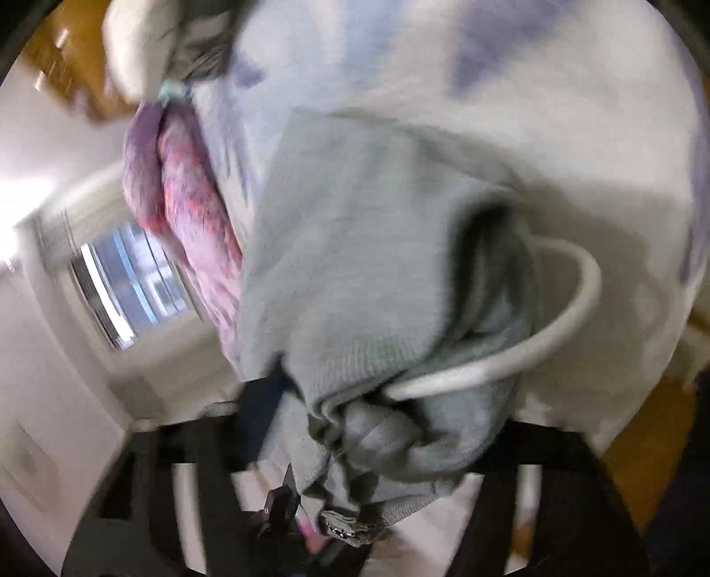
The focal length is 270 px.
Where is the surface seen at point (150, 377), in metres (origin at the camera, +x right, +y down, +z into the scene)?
(-2.730, 1.170, 2.811)

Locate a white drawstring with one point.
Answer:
(532, 341)

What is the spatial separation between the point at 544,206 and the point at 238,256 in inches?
26.90

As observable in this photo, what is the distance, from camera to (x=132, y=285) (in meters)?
2.684

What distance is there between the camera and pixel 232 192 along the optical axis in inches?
21.69

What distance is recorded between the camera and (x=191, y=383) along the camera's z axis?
321.9cm

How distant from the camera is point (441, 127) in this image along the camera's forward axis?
103mm

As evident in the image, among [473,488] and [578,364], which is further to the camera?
[473,488]

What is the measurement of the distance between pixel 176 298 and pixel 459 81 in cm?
386.0

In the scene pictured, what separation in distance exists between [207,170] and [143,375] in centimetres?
354.3

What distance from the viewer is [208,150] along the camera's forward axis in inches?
24.21

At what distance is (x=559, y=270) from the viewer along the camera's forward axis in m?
0.084

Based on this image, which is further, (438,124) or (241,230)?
(241,230)

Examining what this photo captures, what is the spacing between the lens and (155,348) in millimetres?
2835

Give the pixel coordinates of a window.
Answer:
[128, 284]

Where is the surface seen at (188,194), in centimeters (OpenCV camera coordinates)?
(-42.7, -25.2, 58.7)

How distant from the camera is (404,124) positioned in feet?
0.390

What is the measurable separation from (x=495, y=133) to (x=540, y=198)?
1.22 inches

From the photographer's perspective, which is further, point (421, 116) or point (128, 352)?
point (128, 352)
